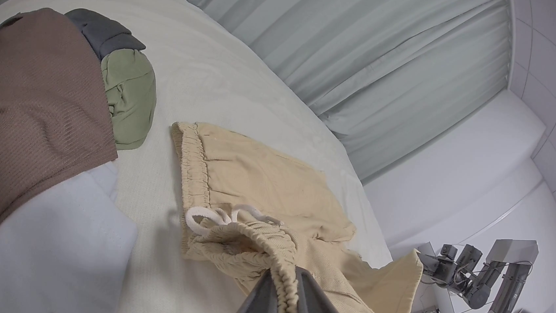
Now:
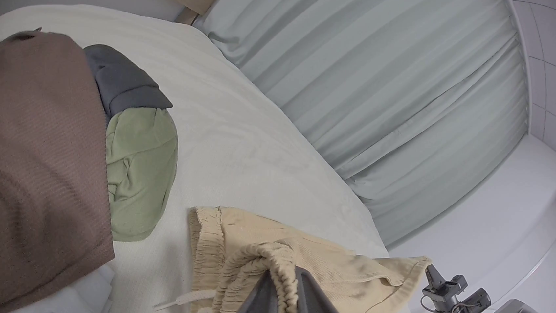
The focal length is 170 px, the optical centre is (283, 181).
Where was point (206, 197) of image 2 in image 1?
[184, 115]
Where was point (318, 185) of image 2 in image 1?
[288, 115]
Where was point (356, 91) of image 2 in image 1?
[327, 26]
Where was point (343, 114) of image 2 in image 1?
[314, 49]
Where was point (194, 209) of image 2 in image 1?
[175, 124]
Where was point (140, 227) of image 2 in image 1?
[135, 136]
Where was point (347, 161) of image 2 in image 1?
[319, 97]
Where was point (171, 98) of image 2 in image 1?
[143, 41]
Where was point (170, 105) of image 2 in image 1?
[144, 47]
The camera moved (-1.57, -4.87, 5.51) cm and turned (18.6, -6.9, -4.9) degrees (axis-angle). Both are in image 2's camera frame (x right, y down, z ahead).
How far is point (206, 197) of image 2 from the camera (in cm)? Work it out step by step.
Match in image 1: (184, 115)
Lens distortion: too large to triangulate
Estimated depth ≈ 20.4 cm
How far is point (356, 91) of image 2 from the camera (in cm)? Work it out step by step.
Match in image 1: (327, 26)
Lens distortion: too large to triangulate
Estimated depth ≈ 94.7 cm
